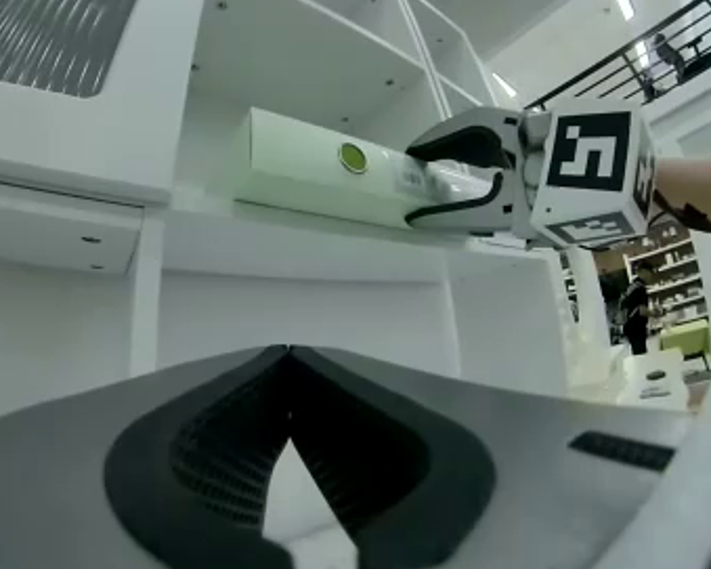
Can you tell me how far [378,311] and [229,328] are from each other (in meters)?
0.29

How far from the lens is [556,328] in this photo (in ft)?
2.05

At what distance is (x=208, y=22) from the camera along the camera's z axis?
0.953 feet

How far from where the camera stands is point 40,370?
0.847 feet

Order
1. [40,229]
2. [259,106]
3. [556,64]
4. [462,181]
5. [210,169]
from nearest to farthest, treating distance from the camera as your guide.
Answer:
[40,229], [462,181], [210,169], [259,106], [556,64]

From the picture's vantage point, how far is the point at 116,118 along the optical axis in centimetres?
14.3

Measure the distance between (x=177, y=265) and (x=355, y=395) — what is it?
34.2 centimetres

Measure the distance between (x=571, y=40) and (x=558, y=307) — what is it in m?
6.16

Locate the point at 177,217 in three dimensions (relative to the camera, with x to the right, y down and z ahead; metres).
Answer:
(-0.124, -0.042, 0.195)

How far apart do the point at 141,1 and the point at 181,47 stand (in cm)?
6.0

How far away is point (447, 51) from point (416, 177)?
71.5cm

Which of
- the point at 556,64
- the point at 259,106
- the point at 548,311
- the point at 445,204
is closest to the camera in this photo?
the point at 445,204

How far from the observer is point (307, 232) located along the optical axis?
0.26 m

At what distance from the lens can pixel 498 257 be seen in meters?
0.51

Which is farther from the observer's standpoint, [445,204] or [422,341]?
[422,341]

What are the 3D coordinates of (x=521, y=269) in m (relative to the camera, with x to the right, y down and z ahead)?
(0.354, -0.019, 0.672)

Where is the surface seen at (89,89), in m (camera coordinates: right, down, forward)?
(-0.170, -0.117, 0.131)

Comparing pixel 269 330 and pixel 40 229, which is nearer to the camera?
pixel 40 229

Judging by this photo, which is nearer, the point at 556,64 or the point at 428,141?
the point at 428,141

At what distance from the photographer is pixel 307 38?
0.36 m

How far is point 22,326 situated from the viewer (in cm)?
24.6

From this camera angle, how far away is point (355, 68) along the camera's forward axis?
0.43m

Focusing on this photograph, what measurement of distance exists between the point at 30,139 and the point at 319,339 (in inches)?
18.31
